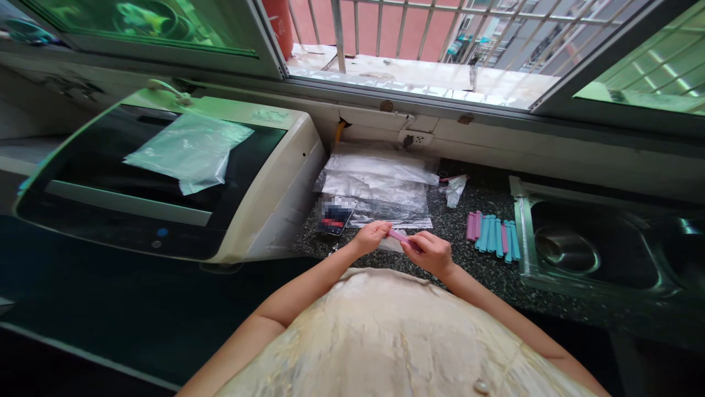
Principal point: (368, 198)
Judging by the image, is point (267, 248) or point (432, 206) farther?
point (432, 206)

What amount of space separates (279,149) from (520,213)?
2.626 feet

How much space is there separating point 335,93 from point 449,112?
0.359 metres

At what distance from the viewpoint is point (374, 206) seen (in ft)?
1.903

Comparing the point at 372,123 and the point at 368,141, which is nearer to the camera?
the point at 372,123

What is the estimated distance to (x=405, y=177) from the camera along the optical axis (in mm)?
587

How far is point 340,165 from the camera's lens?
0.615 meters

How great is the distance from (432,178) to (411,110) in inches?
11.31

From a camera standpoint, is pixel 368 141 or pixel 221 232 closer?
pixel 221 232

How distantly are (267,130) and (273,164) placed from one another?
0.137 metres

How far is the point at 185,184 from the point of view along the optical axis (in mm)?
387

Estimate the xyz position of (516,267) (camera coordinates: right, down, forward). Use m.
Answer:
(0.430, 0.268, 0.505)

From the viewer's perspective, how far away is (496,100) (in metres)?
0.864

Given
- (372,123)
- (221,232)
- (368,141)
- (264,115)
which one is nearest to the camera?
(221,232)

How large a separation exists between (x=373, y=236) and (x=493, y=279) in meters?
0.434

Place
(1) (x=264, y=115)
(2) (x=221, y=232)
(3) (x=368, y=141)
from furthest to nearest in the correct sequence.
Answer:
(3) (x=368, y=141)
(1) (x=264, y=115)
(2) (x=221, y=232)

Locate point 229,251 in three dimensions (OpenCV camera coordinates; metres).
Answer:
(-0.316, 0.161, 0.393)

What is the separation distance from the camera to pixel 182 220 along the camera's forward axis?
402 millimetres

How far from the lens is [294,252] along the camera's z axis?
518mm

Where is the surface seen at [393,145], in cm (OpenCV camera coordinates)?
(9.5, -27.3, 67.4)

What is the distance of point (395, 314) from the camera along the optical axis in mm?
195

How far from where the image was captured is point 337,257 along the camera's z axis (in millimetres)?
326

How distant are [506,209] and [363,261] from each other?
0.535 meters
